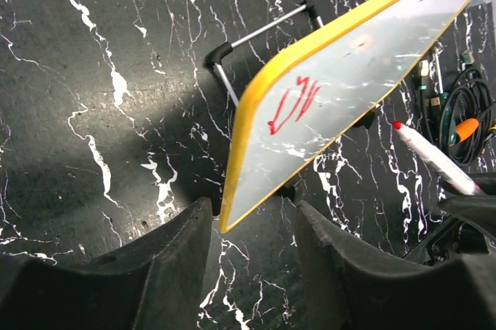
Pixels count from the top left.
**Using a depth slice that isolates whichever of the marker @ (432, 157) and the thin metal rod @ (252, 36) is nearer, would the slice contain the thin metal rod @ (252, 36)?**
no

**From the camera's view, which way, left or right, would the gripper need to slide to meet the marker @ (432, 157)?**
right

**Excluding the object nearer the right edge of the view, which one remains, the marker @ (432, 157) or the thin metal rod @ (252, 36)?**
the thin metal rod

